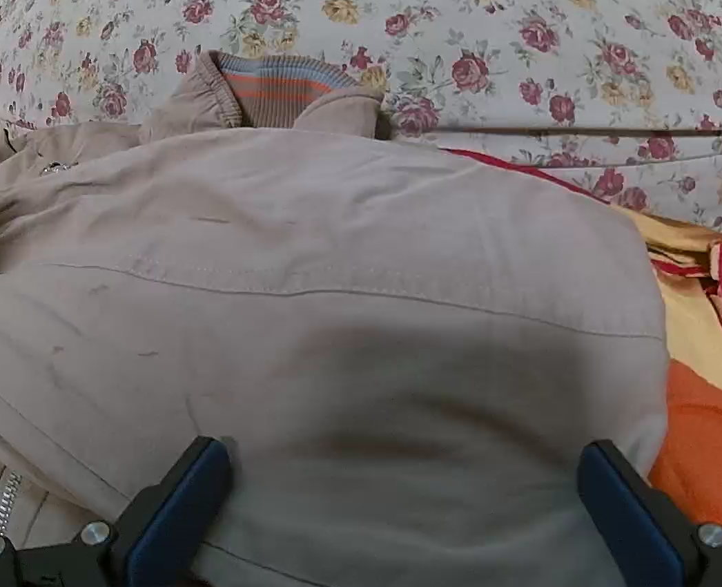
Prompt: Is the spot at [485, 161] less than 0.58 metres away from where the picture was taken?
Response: yes

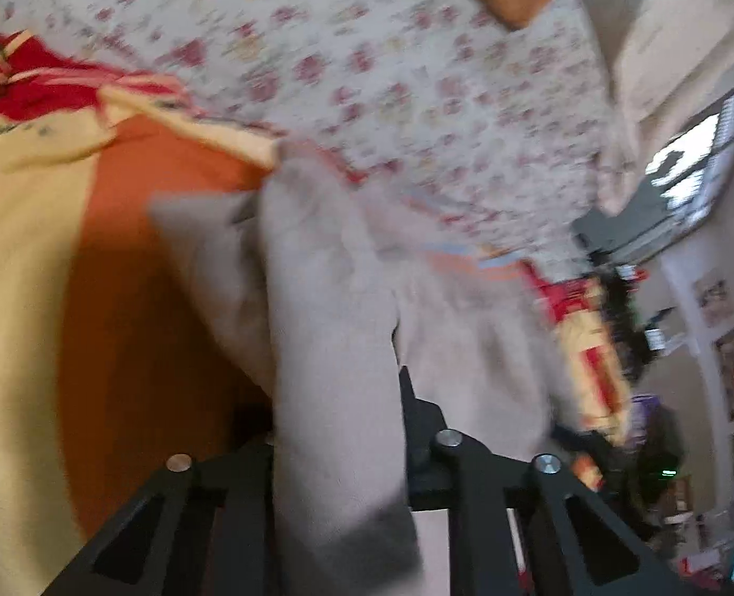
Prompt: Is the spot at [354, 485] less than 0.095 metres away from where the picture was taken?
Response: yes

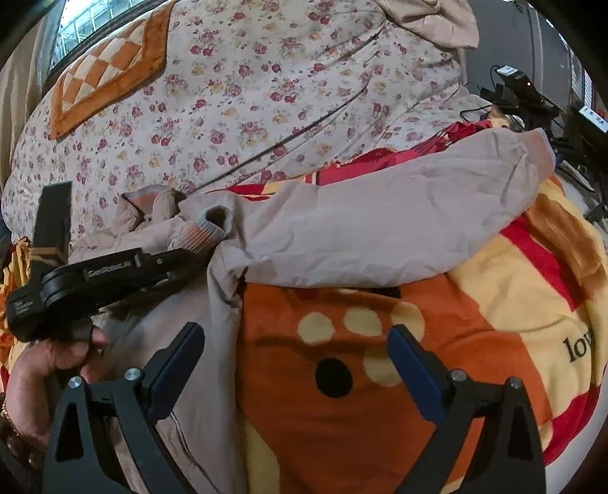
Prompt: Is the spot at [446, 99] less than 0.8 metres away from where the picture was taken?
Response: yes

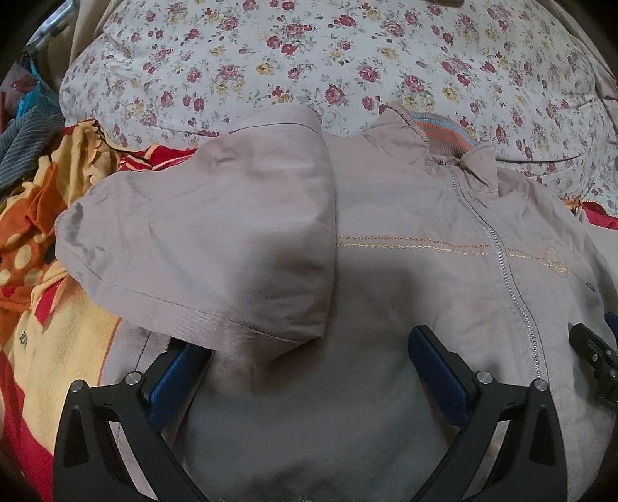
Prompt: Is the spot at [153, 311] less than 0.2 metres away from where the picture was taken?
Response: yes

